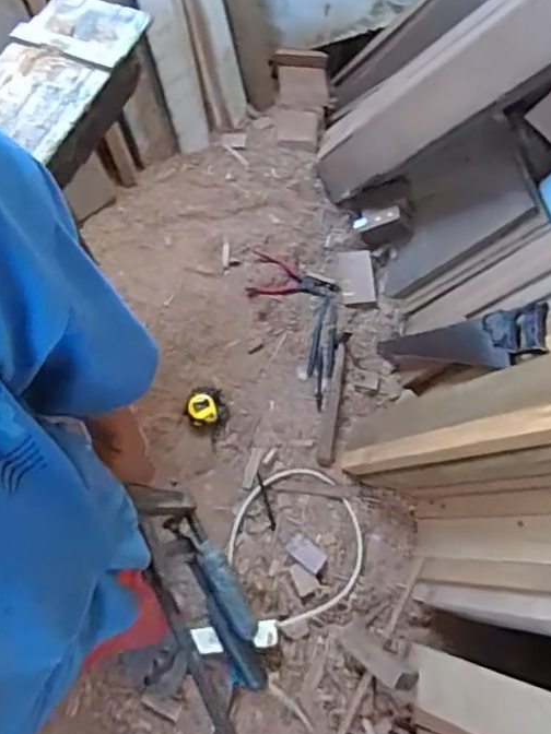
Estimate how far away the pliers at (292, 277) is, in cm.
152.8
